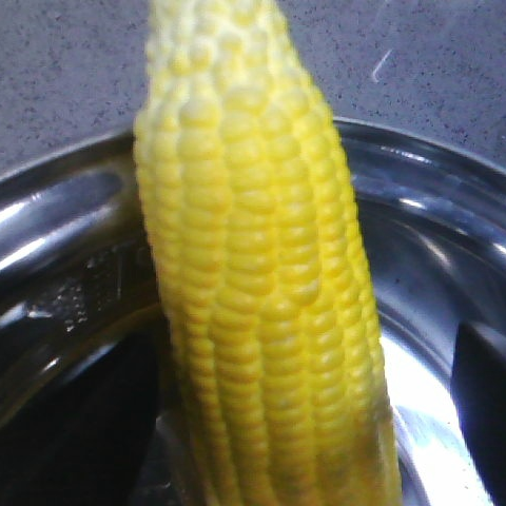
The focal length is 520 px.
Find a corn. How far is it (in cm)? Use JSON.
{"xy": [247, 192], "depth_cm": 8.5}
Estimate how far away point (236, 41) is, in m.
0.084
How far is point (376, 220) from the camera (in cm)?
14.9
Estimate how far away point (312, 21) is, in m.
0.323
